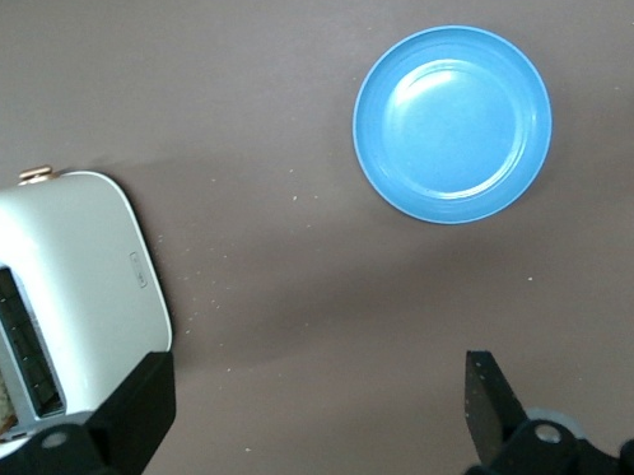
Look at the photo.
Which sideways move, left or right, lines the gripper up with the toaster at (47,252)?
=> left
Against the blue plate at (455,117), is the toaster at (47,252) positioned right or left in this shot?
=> left
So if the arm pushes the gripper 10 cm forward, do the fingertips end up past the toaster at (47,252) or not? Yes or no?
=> no
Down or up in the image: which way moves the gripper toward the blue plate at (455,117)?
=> up
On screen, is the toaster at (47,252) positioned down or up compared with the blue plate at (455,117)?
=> down
